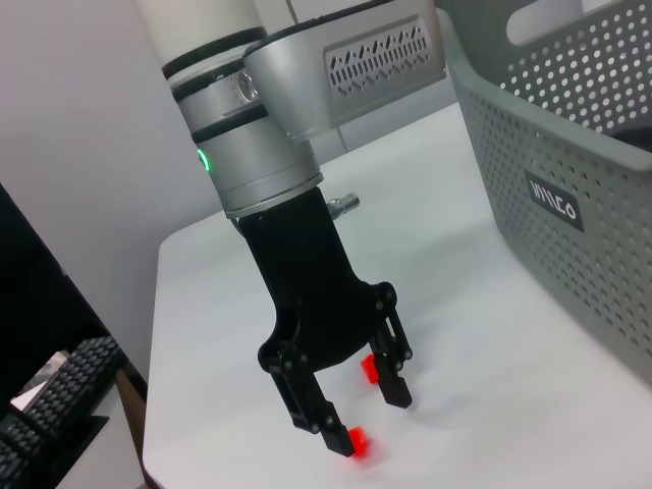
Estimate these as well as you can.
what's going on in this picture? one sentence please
a robot arm with a black two-fingered gripper is reaching down to a white table with small red objects by its fingertips, next to a grey basket and with a keyboard off to the left.

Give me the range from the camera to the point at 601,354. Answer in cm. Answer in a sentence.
The camera is separated from the point at 601,354 by 38.5 centimetres.

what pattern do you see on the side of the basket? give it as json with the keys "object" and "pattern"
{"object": "basket", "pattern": "rows of small holes"}

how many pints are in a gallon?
there are 8 pints in a gallon.

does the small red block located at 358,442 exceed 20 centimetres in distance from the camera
yes

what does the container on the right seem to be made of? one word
plastic

